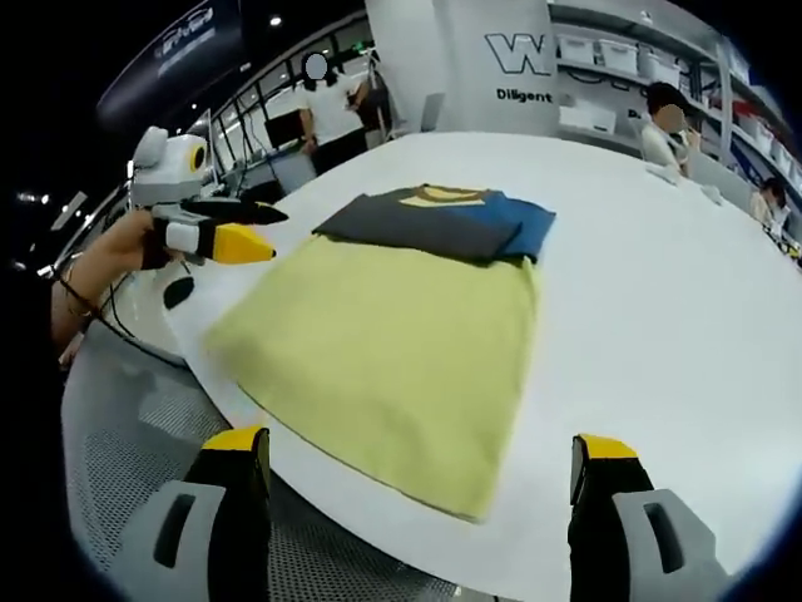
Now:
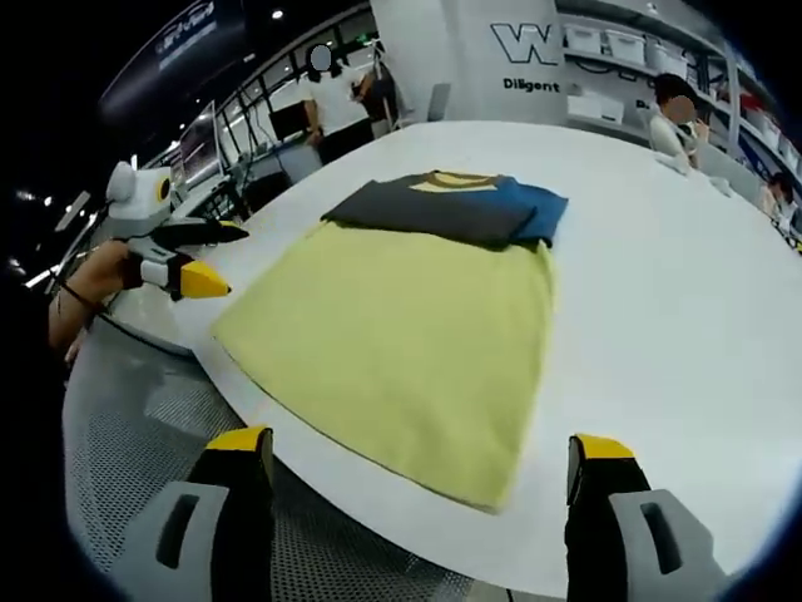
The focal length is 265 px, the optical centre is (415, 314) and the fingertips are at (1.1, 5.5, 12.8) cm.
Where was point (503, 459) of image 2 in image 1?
[484, 471]
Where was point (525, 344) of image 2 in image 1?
[508, 359]
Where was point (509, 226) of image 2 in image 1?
[495, 242]
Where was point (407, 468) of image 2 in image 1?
[392, 477]
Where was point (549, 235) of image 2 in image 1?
[534, 251]
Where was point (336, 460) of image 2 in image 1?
[323, 468]
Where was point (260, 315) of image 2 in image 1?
[252, 325]
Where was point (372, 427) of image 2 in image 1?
[358, 437]
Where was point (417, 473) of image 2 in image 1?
[402, 482]
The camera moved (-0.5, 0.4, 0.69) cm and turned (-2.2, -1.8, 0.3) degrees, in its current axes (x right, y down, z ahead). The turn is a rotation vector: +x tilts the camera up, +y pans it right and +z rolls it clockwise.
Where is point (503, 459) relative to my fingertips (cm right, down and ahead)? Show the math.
Same point in image 1: (484, 471)
Lens distortion: too large to triangulate
Estimated depth ≈ 13.8 cm
Right of the camera ≈ 5.4 cm
Down from the camera ≈ 8.9 cm
Offset = (right, down, depth) - fingertips = (5.4, 8.9, 13.8) - (1.1, 5.5, 12.8) = (4.3, 3.4, 1.0) cm
Between the fingers? no
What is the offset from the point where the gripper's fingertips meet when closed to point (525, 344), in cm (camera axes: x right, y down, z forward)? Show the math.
Same point in image 1: (508, 359)
Lens distortion: small
With the camera's turn undone = (508, 359) rotated by (2.2, 1.8, -0.3) degrees = (517, 349)
Parallax in x = 517 - 525 = -8 px, too small to triangulate
Estimated depth ≈ 18.8 cm
Right of the camera ≈ 8.3 cm
Down from the camera ≈ 2.3 cm
Offset = (right, down, depth) - fingertips = (8.3, 2.3, 18.8) - (1.1, 5.5, 12.8) = (7.2, -3.2, 6.0) cm
Between the fingers? no
